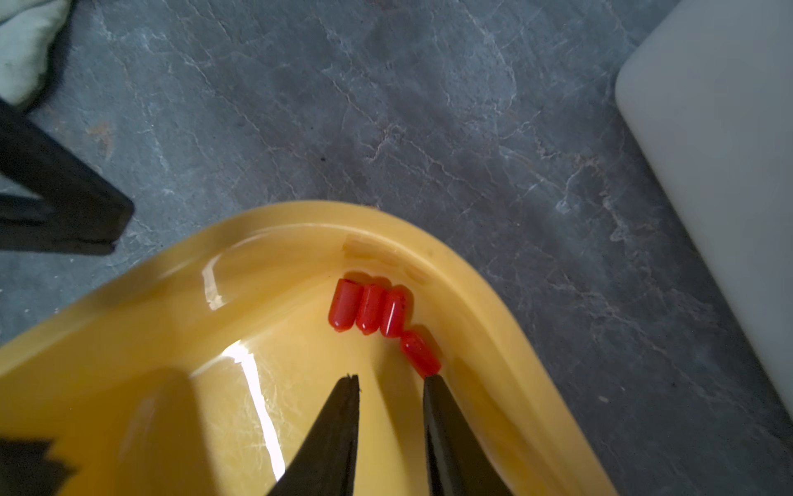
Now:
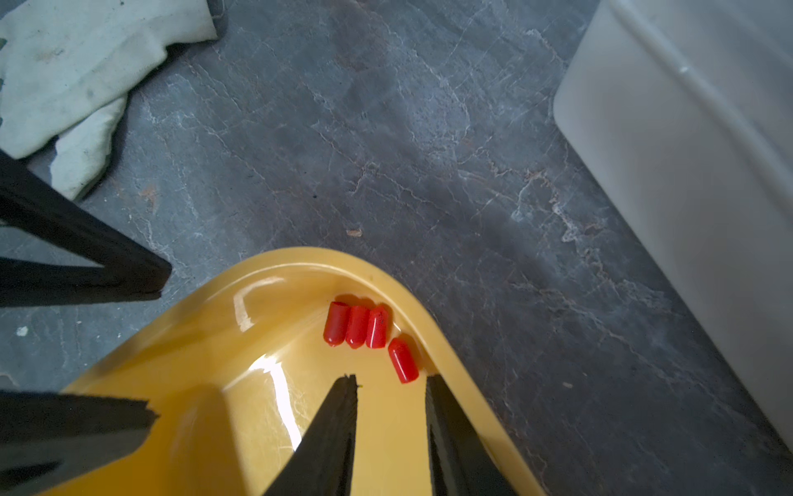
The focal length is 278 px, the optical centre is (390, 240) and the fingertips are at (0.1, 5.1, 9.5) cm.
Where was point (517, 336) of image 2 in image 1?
[553, 342]
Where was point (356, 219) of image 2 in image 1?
[374, 192]
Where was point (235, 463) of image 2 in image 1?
[203, 461]
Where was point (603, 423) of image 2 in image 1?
[637, 441]
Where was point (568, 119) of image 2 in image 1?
[634, 99]
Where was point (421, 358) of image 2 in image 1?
[442, 354]
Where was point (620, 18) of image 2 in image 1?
out of view
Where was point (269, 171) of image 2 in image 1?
[265, 121]
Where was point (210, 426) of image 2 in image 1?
[172, 419]
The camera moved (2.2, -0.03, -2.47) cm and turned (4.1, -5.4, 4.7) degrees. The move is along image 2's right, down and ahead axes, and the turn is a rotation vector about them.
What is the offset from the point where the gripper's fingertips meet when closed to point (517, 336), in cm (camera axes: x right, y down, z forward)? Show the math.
In image 1: (553, 342)
Lens distortion: small
Corrected for the turn = (553, 342) rotated by (-4.1, 5.4, -4.7) degrees = (606, 357)
Shift in x = 606 - 517 = 89 px
Pixels from centre = 606 - 390 = 216 px
Depth = (focal length · move right - pixels from centre · move ahead) / shift = (278 · 2.2 - 216 · (-2.47)) / 89 = (611.6 - (-533.52)) / 89 = 1145.12 / 89 = 12.9 cm
Right of the camera ≈ 5.9 cm
Down from the camera ≈ 4.2 cm
Offset = (right, down, depth) - fingertips = (5.9, 4.2, 12.9) - (0.1, 5.1, 9.5) = (5.8, -0.9, 3.4) cm
Between the fingers? no
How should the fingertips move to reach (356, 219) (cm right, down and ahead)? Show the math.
In image 1: (374, 192)
Lens distortion: small
Corrected for the turn = (374, 192) rotated by (-4.1, 5.4, -4.7) degrees = (397, 213)
Shift in x = 397 - 356 = 41 px
Pixels from centre = 397 - 390 = 7 px
Depth = (focal length · move right - pixels from centre · move ahead) / shift = (278 · 2.2 - 7 · (-2.47)) / 41 = (611.6 - (-17.29)) / 41 = 628.89 / 41 = 15.3 cm
Right of the camera = (x - centre x) · depth / focal length = (356 - 390) · 15.3 / 278 = -1.9 cm
Down from the camera = (y - centre y) · depth / focal length = (219 - 240) · 15.3 / 278 = -1.2 cm
Offset = (right, down, depth) - fingertips = (-1.9, -1.2, 15.3) - (0.1, 5.1, 9.5) = (-2.0, -6.3, 5.8) cm
Between the fingers? no
